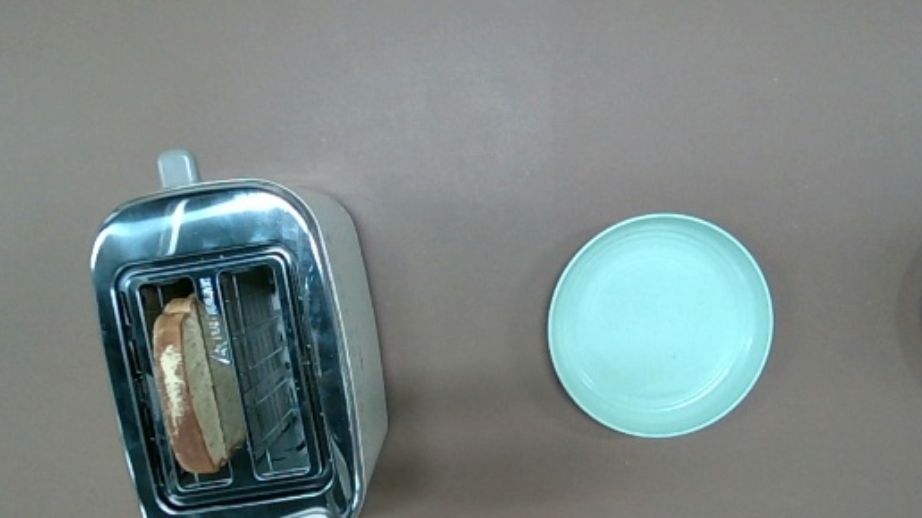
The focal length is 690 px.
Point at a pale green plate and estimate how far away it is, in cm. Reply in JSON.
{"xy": [662, 302], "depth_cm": 61.7}
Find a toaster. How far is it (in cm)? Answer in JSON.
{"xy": [265, 252], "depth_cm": 43.4}
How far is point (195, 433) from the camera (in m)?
0.402
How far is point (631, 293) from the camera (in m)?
0.616
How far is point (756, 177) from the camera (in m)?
0.611
